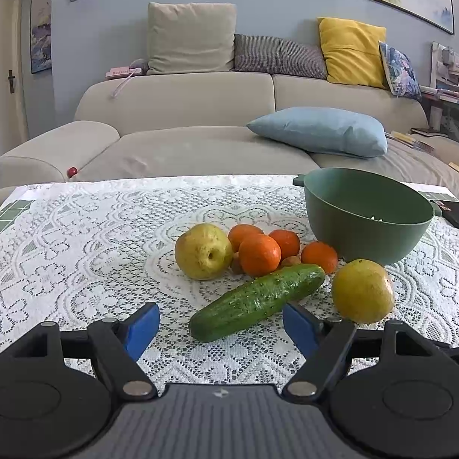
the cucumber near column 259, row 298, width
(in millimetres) 38
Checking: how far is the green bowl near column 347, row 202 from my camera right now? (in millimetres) 443
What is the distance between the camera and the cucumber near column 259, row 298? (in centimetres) 25.1
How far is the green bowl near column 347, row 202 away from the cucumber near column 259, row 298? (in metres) 0.289
